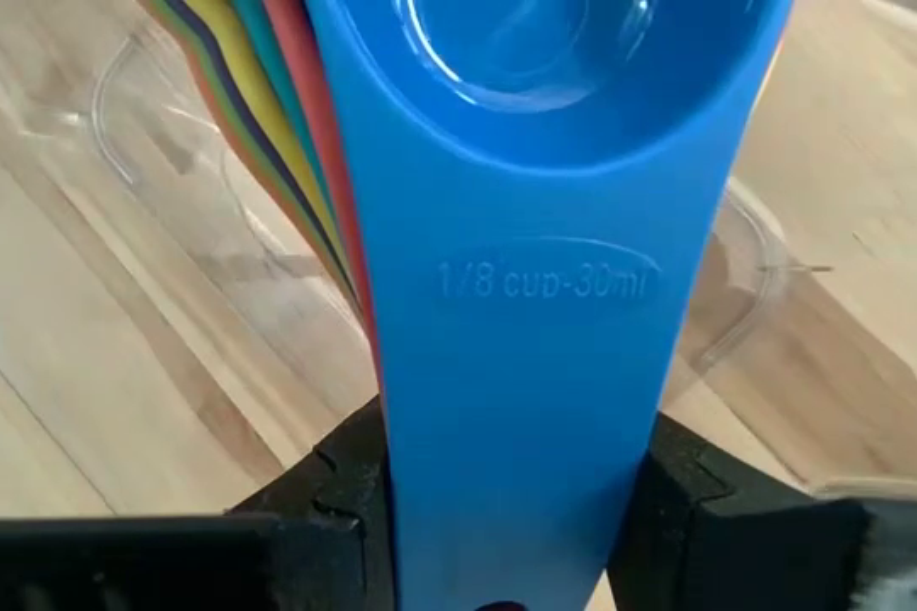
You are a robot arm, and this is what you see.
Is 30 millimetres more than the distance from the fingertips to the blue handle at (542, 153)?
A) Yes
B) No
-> B
